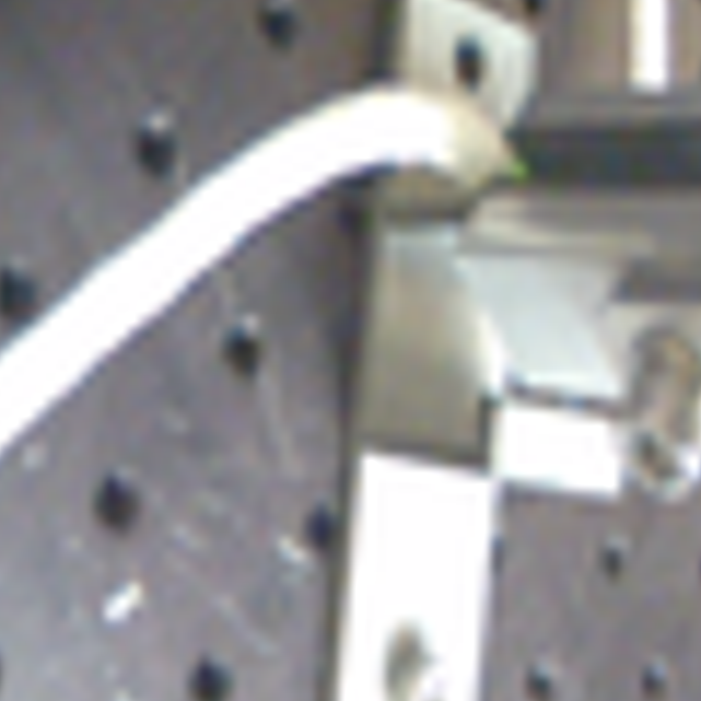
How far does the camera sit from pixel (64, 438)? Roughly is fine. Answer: 6 in
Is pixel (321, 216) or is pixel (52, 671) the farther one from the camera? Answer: Pixel (321, 216)
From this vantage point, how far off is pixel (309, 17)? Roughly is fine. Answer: 7 in
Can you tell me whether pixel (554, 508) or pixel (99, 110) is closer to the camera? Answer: Pixel (99, 110)
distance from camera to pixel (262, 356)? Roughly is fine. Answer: 7 in
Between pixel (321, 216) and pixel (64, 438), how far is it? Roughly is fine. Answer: 2 in
